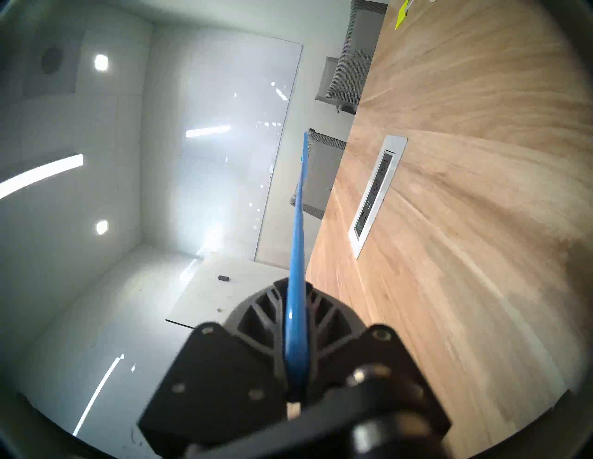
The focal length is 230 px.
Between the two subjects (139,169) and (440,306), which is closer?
(440,306)

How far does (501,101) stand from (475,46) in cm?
10.5

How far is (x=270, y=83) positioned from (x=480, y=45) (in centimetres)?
261.1

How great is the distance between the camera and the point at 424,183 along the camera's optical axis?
0.28 meters

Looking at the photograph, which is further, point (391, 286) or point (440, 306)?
point (391, 286)

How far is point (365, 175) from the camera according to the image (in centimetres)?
55.6

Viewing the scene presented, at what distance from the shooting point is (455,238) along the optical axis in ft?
0.65

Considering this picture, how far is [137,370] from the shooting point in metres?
1.72

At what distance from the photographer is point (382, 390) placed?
0.151 feet

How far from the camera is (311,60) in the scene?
88.14 inches

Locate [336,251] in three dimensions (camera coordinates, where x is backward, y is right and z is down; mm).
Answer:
(-638, 123, 76)

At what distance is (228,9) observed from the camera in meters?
1.59

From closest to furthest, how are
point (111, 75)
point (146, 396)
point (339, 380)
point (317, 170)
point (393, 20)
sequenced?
point (339, 380) → point (393, 20) → point (317, 170) → point (146, 396) → point (111, 75)

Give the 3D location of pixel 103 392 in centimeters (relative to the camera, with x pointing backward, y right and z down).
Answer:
(-142.7, -159.6, 142.3)

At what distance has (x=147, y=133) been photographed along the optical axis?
2648 mm

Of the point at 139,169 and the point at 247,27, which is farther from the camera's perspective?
the point at 139,169

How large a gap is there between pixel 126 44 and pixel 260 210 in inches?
96.96

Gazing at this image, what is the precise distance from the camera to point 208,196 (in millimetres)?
2943

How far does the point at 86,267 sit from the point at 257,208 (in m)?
2.19

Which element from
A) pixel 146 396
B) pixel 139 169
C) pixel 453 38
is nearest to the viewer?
pixel 453 38

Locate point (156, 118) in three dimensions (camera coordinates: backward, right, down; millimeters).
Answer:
(-2575, -1709, -1310)

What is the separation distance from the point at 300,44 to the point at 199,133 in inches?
60.22

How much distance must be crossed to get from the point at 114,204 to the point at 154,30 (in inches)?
85.86
